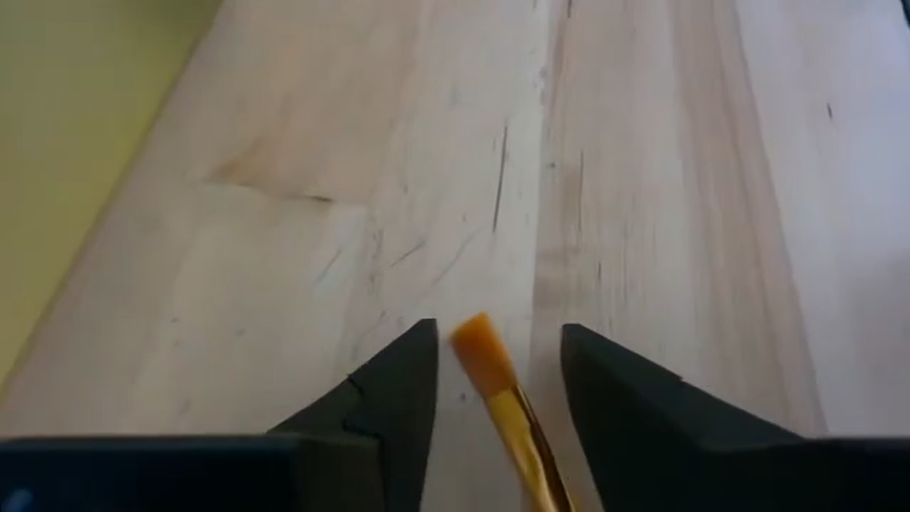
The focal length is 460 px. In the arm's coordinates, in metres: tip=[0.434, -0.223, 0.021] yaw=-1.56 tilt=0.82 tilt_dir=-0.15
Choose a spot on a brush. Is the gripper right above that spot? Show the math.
Brush: at (496, 384)
Spot straight below the gripper: (499, 343)
Offset right in the picture ≈ -0.001 m
Offset up in the picture ≈ -0.009 m
Picture right, in the arm's axes = (cos(yaw), sin(yaw)) = (cos(-1.56), sin(-1.56)) = (0.011, -1.000)
Picture up, in the arm's axes = (-sin(yaw), cos(yaw)) = (1.000, 0.011)
Move = offset right × picture right + offset up × picture up = -0.001 × (0.011, -1.000) + (-0.009) × (1.000, 0.011) = (-0.009, 0.001) m
Goal = tip + move = (0.434, -0.223) + (-0.009, 0.001) = (0.425, -0.222) m
Distance to move = √((-0.009)² + 0.001²) = 0.009 m
Lined up (within 0.02 m)? 0.009 < 0.02, so yes
